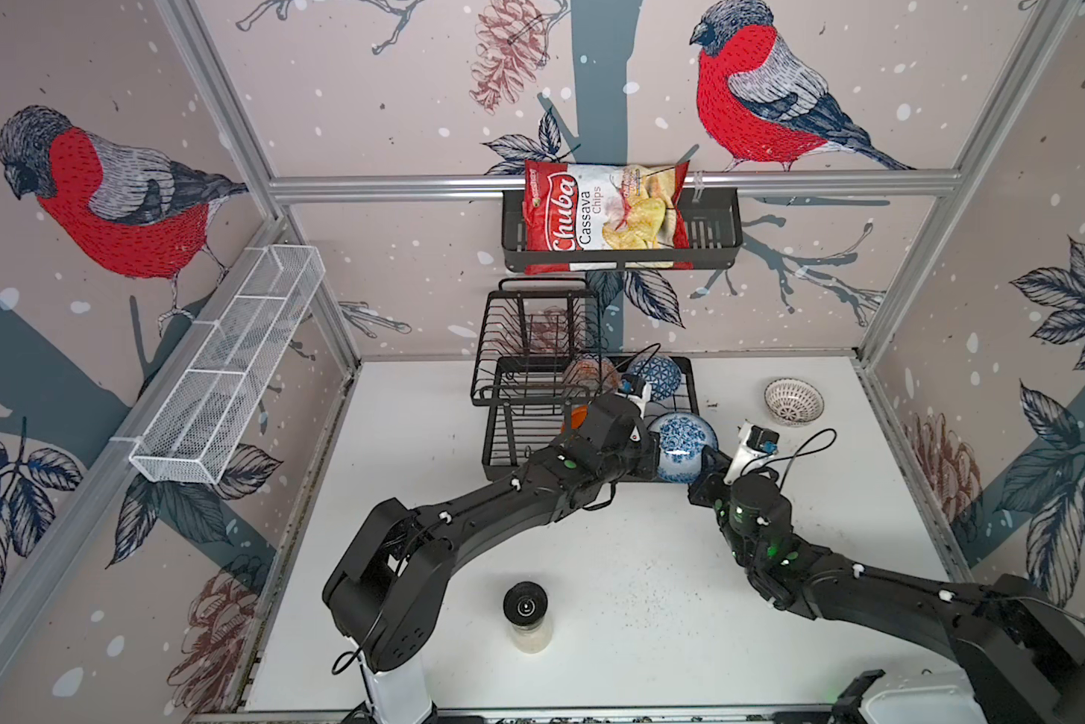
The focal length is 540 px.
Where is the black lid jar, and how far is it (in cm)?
(525, 603), 76.1 cm
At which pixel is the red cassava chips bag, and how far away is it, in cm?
(636, 231), 90.6 cm
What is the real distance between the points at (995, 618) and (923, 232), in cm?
82.0
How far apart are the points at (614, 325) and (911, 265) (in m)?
0.61
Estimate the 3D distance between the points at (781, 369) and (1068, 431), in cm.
54.1
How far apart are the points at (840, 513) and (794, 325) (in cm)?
45.6
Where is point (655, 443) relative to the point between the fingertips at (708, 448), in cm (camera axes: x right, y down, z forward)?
-9.6, -1.4, -9.1
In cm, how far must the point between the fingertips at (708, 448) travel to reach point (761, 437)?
14.2
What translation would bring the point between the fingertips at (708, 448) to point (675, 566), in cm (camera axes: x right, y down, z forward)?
-4.1, 20.5, 5.9
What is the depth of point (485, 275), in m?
1.14
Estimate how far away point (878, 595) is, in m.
0.54
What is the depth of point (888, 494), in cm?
101.1
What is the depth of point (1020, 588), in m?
0.47
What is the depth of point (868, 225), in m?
1.06
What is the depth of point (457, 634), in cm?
85.6
